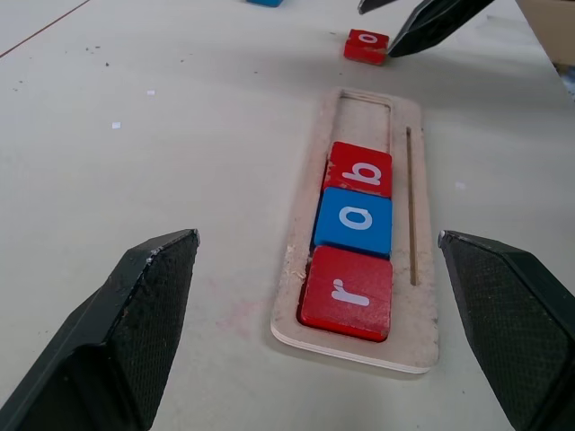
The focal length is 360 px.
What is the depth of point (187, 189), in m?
0.171
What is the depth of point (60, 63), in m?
0.232
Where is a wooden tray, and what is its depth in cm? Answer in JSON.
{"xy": [380, 121], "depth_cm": 21.3}
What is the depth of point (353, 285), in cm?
13.1
